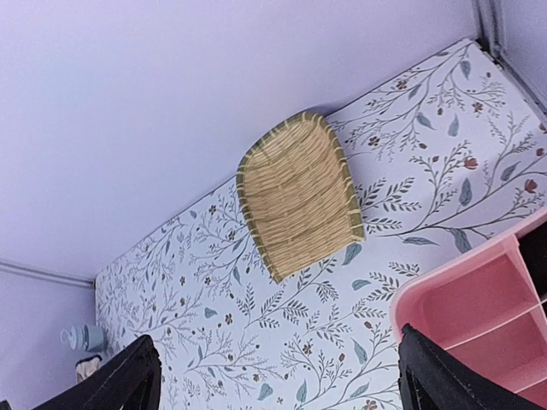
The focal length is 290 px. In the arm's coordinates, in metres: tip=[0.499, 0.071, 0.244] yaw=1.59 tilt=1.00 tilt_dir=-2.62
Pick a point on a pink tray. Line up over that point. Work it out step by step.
Pink tray: at (477, 307)
Where the gripper would land: (393, 324)
Offset right in the image ≈ 0.069 m
Offset up in the image ≈ 0.001 m
Image right, in the arm's axes = (cos(yaw), sin(yaw)) = (cos(1.59), sin(1.59)) = (-0.019, 1.000)
Image up, in the arm's axes = (-sin(yaw), cos(yaw)) = (-1.000, -0.019)
Move = offset right · image right + offset up · image up = 0.069 · (-0.019, 1.000) + 0.001 · (-1.000, -0.019) = (-0.002, 0.069) m
New position = tip + move = (0.499, 0.071) + (-0.002, 0.069) = (0.497, 0.140) m
Distance to move = √((-0.002)² + 0.069²) = 0.069 m
Lined up before the move (within 0.02 m)? 0.069 ≥ 0.02, so no
